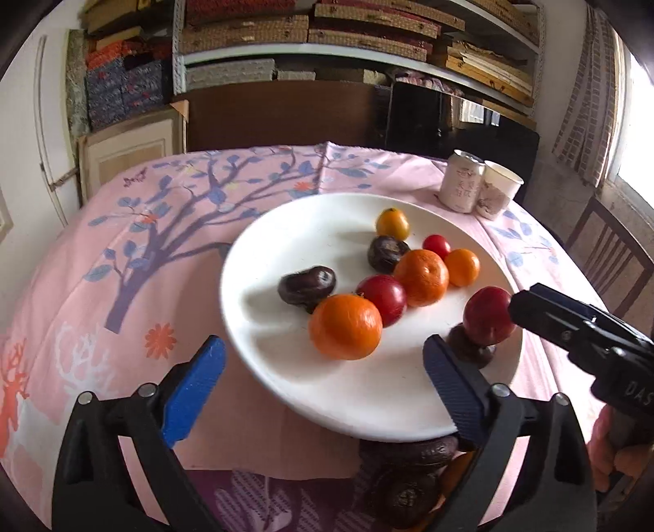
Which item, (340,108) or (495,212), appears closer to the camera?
(495,212)

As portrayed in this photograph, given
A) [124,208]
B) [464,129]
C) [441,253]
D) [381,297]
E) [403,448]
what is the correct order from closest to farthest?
[403,448]
[381,297]
[441,253]
[124,208]
[464,129]

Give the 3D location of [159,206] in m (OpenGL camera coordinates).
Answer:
(-0.242, 0.093, -0.305)

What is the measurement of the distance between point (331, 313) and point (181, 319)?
0.428 feet

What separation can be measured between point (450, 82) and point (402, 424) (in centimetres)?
146.6

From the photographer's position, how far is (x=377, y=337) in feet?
0.46

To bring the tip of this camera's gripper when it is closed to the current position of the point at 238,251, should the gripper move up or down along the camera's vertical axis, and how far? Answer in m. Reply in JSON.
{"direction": "up", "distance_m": 0.049}

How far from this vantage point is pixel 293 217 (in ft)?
0.82

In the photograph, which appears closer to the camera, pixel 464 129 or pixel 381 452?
pixel 381 452

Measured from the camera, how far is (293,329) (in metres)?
0.18

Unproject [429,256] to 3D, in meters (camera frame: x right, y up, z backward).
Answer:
(0.083, 0.010, -0.185)

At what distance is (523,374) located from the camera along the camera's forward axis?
158 millimetres

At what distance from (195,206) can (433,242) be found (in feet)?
0.98

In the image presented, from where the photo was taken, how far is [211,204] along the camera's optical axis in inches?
12.27

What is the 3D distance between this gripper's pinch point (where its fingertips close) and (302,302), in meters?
0.04

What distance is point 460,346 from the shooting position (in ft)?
0.51

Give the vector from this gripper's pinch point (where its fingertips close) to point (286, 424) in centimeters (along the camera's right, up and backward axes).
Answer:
(-2.3, -6.2, -0.5)

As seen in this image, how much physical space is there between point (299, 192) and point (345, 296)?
242mm

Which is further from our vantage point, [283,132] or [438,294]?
[283,132]

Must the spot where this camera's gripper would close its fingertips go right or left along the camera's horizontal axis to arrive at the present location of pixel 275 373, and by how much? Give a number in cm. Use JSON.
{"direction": "left", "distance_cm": 2.9}

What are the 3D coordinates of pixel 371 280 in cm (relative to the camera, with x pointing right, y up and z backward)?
(3.3, -0.8, -17.2)

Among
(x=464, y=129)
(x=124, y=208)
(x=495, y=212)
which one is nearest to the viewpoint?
(x=124, y=208)

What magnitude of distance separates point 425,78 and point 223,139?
0.99m

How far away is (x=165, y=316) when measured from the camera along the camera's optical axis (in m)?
0.18

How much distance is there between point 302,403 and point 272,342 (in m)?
0.06

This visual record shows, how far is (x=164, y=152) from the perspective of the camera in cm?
83.4

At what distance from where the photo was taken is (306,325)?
182mm
